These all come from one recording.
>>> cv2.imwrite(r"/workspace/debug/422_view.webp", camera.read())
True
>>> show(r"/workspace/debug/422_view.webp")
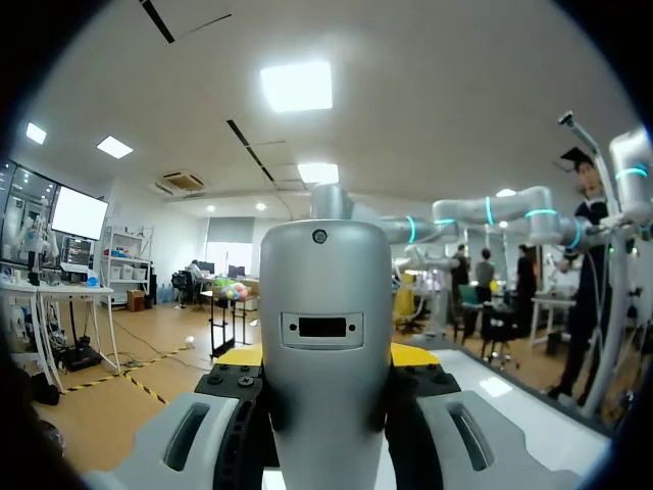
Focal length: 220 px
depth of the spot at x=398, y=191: 379 cm.
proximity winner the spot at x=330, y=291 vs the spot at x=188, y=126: The spot at x=330, y=291.
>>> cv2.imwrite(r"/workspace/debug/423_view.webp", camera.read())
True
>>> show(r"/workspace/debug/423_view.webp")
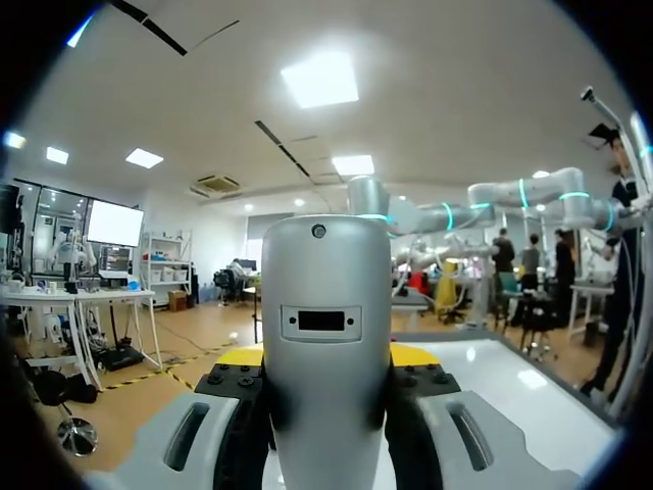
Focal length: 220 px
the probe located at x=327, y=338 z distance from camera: 7 cm.
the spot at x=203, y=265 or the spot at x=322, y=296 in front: The spot at x=322, y=296.
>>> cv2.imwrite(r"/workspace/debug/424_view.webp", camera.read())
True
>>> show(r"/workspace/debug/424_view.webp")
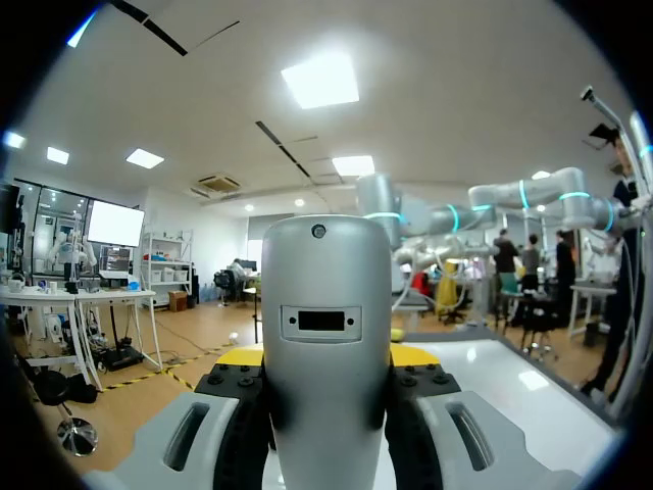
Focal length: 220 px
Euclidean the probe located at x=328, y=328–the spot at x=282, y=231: 4 cm.
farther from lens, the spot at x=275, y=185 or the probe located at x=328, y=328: The spot at x=275, y=185.
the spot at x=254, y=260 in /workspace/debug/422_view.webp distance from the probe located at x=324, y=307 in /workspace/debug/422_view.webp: 546 cm.
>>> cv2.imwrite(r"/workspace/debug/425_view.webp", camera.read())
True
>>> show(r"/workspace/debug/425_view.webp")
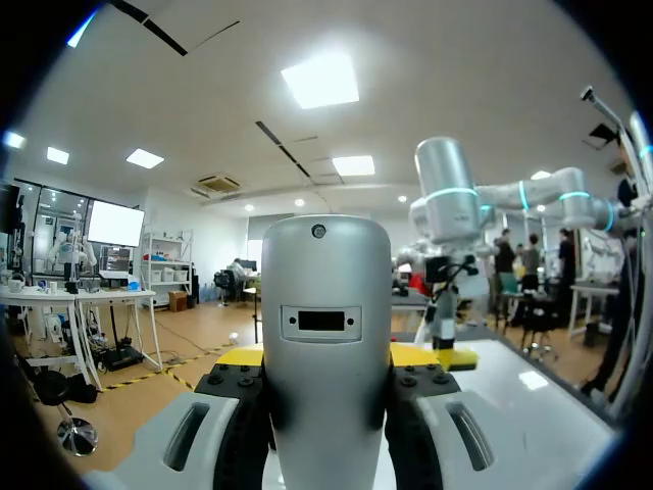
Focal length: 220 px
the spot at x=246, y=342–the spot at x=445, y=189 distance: 283 cm.
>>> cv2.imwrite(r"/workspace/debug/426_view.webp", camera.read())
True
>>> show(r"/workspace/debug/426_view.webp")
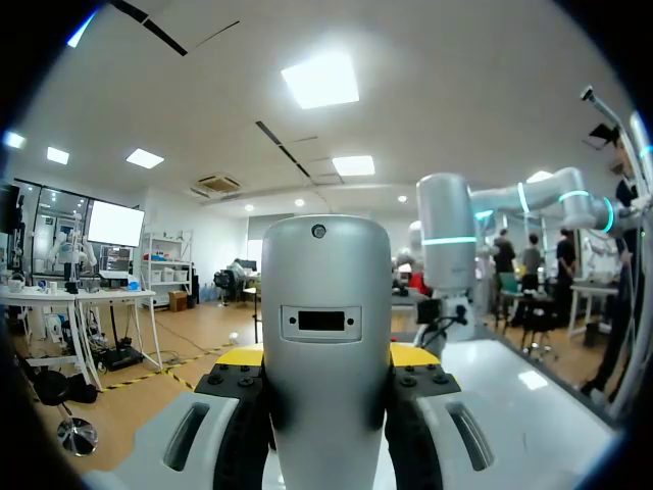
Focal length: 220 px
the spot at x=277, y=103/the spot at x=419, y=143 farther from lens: The spot at x=419, y=143.
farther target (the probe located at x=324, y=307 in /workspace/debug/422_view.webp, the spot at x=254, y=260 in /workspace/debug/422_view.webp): The spot at x=254, y=260 in /workspace/debug/422_view.webp.
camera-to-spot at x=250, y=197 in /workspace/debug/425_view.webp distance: 442 cm.
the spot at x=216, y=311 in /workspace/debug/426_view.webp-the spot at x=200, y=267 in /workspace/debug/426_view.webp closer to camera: The spot at x=216, y=311 in /workspace/debug/426_view.webp.
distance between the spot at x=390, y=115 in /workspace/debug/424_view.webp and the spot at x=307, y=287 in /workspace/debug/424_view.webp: 255 cm.
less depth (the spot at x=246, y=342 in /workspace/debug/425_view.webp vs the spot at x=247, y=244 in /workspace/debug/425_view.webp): The spot at x=246, y=342 in /workspace/debug/425_view.webp.
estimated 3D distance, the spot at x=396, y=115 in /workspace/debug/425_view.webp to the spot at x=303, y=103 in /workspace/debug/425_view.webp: 103 cm.
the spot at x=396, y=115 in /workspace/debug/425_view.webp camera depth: 198 cm.
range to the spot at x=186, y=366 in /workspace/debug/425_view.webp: 151 cm.
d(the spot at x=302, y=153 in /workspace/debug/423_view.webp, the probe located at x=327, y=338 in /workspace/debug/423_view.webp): 323 cm.
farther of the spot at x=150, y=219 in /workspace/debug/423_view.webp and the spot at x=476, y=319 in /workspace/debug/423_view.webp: The spot at x=150, y=219 in /workspace/debug/423_view.webp.
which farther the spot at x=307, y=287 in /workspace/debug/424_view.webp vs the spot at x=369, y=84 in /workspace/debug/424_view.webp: The spot at x=369, y=84 in /workspace/debug/424_view.webp.
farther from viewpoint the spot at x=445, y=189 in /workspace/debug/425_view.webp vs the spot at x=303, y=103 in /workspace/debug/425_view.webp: The spot at x=303, y=103 in /workspace/debug/425_view.webp.
